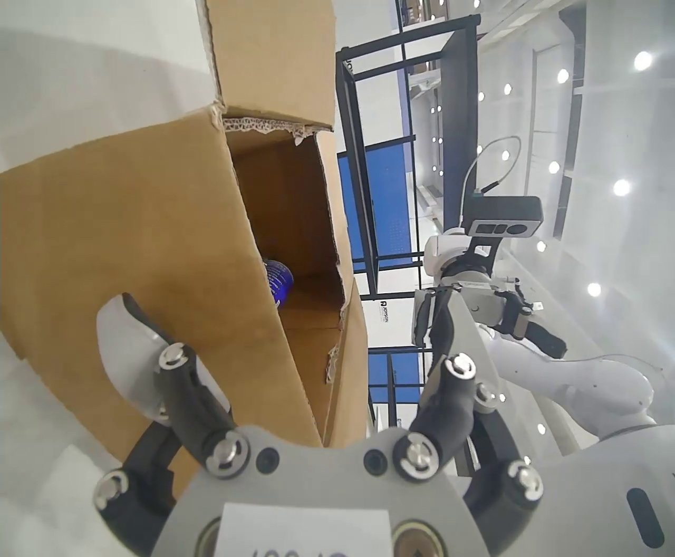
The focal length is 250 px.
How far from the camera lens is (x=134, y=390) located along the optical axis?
0.249 ft

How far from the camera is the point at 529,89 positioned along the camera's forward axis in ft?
13.650

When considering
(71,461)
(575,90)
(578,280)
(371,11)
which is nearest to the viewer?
(71,461)

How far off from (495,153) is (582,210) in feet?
6.888

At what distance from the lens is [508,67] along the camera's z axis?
14.515 feet

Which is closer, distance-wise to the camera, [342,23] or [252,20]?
[252,20]

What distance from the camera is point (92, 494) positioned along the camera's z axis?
0.162m

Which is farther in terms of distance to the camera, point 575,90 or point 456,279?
point 575,90

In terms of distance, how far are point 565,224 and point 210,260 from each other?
20.657 ft

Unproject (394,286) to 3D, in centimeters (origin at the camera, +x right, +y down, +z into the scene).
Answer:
(94.1, 4.7, 330.7)

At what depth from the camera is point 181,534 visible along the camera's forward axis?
4.6cm

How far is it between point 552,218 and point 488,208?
604.8cm

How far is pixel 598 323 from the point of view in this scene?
404.0 cm

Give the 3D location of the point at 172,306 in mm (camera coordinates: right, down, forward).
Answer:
(-66, 10, 109)

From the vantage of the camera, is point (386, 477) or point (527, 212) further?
point (527, 212)

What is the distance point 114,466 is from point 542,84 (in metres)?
6.535

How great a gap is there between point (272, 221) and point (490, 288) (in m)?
0.298

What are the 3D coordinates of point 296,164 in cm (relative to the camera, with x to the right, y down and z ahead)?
(-3.5, -15.4, 32.5)

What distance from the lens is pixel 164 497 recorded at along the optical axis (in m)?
0.073

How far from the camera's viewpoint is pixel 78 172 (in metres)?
0.092

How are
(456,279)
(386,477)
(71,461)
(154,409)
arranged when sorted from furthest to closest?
(456,279) > (71,461) > (154,409) > (386,477)

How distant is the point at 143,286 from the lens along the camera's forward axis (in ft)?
0.347

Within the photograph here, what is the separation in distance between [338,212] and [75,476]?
0.345m
